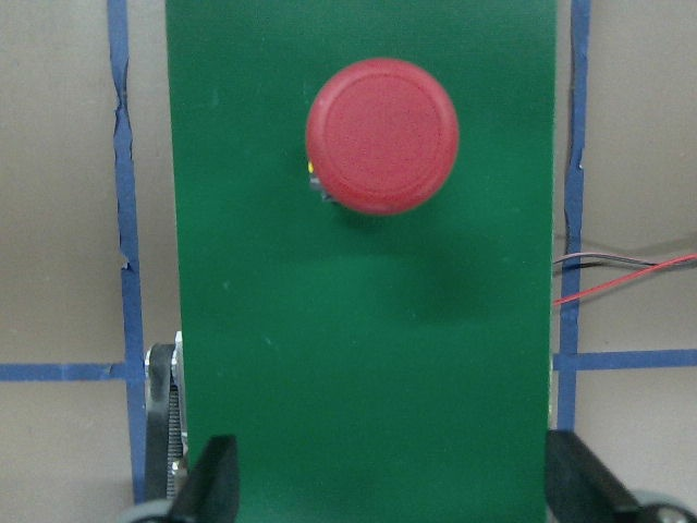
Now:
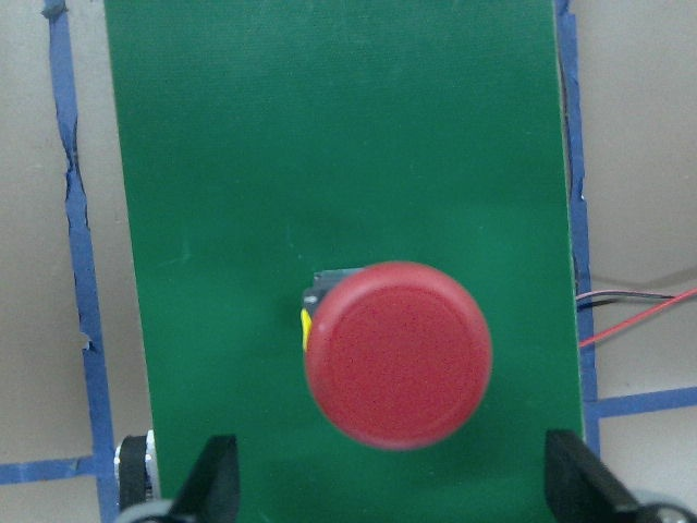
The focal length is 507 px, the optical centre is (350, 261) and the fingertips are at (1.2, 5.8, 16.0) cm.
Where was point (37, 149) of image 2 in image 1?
[91, 87]
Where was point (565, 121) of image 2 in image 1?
[571, 92]
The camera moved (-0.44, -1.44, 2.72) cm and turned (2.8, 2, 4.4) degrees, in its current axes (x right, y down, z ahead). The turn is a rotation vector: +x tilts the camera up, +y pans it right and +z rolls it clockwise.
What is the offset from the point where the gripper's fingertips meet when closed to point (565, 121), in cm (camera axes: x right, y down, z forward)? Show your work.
Match in image 1: (571, 92)
Lens distortion: small
Corrected for the turn = (571, 92) rotated by (-2.8, -2, -4.4) degrees = (535, 106)
Shift in x = 535 − 565 = -30 px
Pixels from centre = 535 − 350 = 185 px
Depth = (focal length × move right − pixels from centre × move ahead) / shift = (507 × (-0.44) − 185 × 2.72) / (-30) = (-223.08 − 503.2) / (-30) = -726.28 / (-30) = 24.2 cm
Right of the camera = (x − centre x) × depth / focal length = (565 − 350) × 24.2 / 507 = 10.3 cm
Down from the camera = (y − centre y) × depth / focal length = (121 − 261) × 24.2 / 507 = -6.7 cm
Offset = (right, down, depth) − fingertips = (10.3, -6.7, 24.2) − (1.2, 5.8, 16.0) = (9.1, -12.5, 8.2) cm
If I closed now, would that point be between the fingertips? no
